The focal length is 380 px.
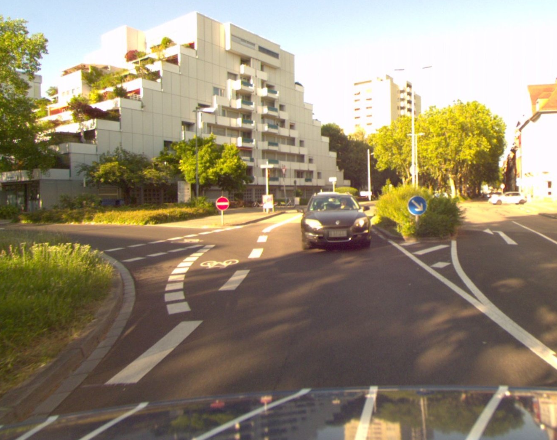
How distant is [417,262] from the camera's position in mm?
8131

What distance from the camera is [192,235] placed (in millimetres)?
15879

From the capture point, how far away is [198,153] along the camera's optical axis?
150 ft

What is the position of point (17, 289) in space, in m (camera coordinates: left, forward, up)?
(3.40, 6.40, -0.92)

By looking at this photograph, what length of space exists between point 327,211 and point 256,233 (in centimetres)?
395

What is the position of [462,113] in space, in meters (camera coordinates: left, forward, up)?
(-25.27, 47.80, 14.62)

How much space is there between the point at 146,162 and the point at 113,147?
6943 mm

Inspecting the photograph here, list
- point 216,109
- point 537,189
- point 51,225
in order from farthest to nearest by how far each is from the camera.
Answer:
point 216,109
point 537,189
point 51,225

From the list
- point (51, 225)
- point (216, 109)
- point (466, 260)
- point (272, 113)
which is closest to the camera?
point (466, 260)

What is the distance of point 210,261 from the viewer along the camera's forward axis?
395 inches

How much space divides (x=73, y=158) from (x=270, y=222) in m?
31.9

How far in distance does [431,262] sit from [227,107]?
53586mm

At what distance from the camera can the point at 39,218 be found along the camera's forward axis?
25941 millimetres

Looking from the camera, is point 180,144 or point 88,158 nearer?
point 88,158

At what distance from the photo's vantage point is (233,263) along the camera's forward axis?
31.7 ft

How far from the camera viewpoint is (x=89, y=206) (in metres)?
26.8

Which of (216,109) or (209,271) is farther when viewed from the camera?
(216,109)

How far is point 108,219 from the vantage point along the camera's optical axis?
22726mm

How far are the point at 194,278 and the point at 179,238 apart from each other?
286 inches

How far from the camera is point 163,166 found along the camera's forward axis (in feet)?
147

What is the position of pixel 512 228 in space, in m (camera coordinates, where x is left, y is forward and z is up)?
(-10.17, 14.90, -0.44)

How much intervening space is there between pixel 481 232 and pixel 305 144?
57989 millimetres

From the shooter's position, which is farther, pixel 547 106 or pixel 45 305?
pixel 547 106
